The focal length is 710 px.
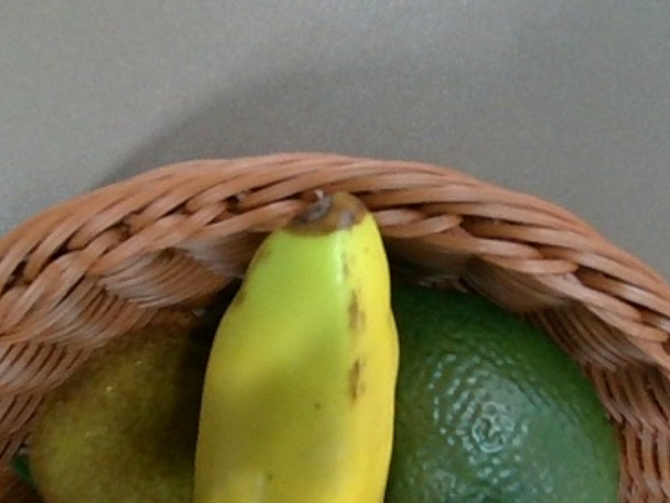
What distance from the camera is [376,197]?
0.456 ft

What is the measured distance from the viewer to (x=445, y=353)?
0.15 metres

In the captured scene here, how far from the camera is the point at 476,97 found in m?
0.20

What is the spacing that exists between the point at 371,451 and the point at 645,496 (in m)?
0.11

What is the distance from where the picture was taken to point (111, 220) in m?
0.14

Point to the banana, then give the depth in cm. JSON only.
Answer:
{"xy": [295, 467], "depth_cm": 12.5}

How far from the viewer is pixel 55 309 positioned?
15.4 centimetres

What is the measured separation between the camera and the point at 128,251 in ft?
0.46

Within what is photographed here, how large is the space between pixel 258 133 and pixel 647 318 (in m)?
0.12

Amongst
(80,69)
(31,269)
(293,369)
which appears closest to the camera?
(293,369)

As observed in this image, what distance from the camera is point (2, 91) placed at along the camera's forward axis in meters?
0.20

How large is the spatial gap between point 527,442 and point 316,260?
65 millimetres

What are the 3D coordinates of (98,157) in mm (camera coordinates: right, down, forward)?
(-67, -27, 204)

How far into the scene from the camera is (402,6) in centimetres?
19.7

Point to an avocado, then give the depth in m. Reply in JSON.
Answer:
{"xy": [502, 429], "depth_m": 0.150}

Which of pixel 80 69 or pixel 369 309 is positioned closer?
pixel 369 309

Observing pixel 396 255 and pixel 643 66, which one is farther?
pixel 643 66

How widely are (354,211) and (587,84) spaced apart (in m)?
0.11

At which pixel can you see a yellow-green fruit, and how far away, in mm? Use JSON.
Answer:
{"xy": [113, 436], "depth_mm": 165}

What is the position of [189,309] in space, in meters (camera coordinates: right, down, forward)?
(-0.037, 0.015, 0.180)
